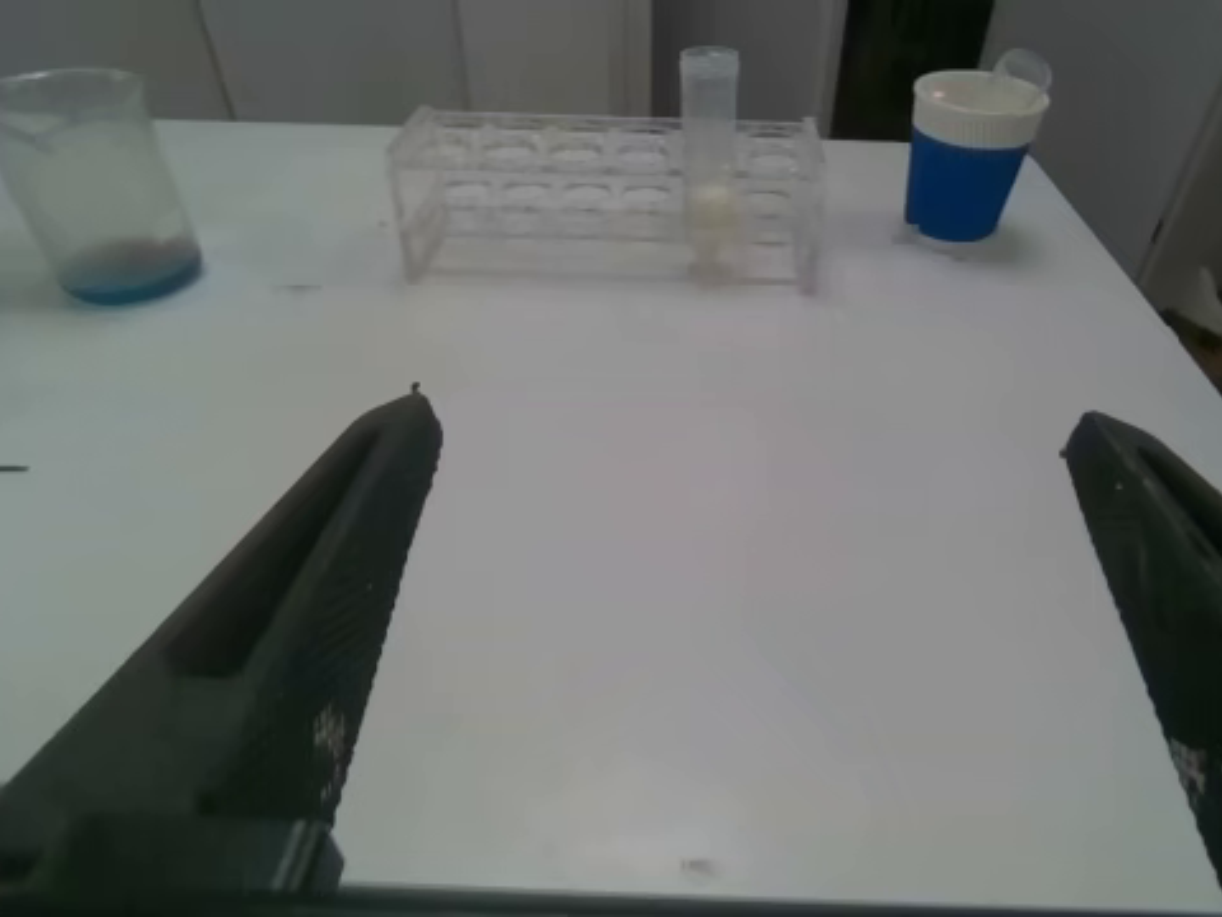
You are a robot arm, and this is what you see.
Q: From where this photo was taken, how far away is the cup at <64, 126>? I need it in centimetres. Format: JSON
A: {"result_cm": 39.1}
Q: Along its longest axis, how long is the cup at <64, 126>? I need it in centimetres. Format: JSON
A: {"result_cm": 12.0}
